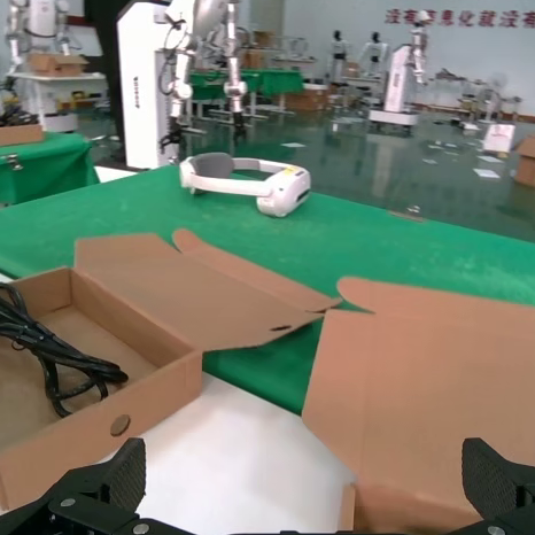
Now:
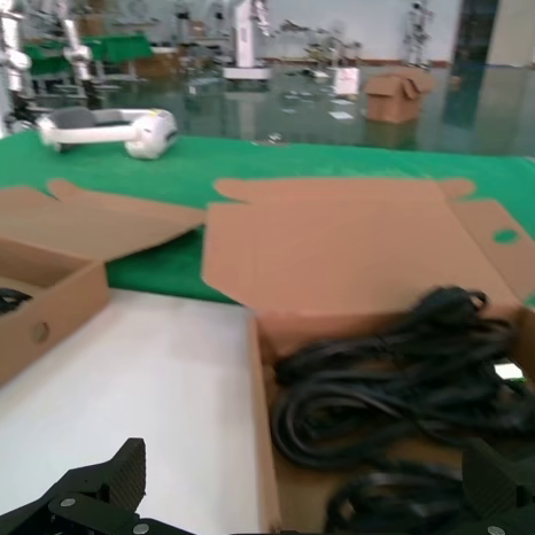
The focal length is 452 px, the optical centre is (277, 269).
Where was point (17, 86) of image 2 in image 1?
[177, 113]
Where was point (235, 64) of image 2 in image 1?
[382, 107]
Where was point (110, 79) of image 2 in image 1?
[260, 109]
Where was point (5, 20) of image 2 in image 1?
[179, 55]
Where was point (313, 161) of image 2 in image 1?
[454, 248]
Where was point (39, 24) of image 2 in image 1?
[209, 55]
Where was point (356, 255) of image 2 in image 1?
[497, 419]
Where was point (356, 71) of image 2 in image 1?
[511, 129]
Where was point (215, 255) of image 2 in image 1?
[323, 384]
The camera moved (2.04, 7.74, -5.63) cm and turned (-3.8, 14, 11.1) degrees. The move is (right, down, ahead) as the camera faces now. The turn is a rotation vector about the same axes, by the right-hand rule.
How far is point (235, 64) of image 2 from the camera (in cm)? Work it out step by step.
Same point in image 1: (382, 107)
Lens distortion: small
Corrected for the turn = (382, 107) rotated by (3.8, -14, -11.1) degrees = (236, 69)
Shift in y = 69 − 64 = 5 px, too small to triangulate
Depth by eye ≈ 473.2 cm
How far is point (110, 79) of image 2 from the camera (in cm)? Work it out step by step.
Same point in image 1: (260, 109)
Lens distortion: small
Corrected for the turn = (260, 109) rotated by (3.8, -14, -11.1) degrees = (108, 83)
Shift in y = 83 − 79 = 4 px, too small to triangulate
Depth by eye ≈ 485.6 cm
